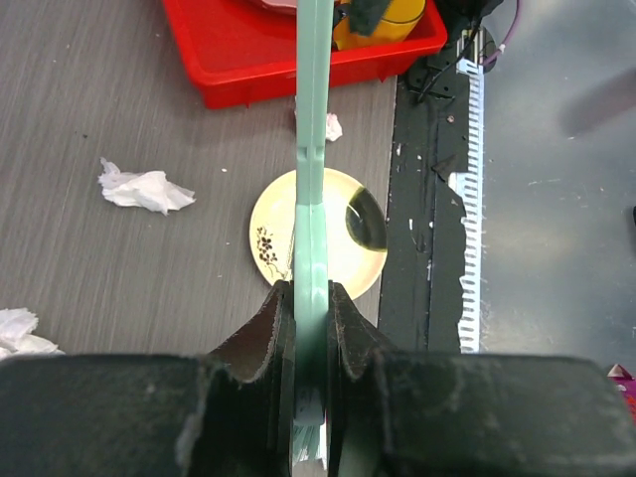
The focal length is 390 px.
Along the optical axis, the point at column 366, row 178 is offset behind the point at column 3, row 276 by twelve centimetres.
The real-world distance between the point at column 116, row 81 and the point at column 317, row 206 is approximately thirty-nine centimetres.
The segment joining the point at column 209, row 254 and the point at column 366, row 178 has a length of twenty centimetres.
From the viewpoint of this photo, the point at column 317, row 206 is twelve centimetres away.
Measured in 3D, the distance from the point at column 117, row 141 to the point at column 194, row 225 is twelve centimetres.
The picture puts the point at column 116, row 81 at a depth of forty-one centimetres.
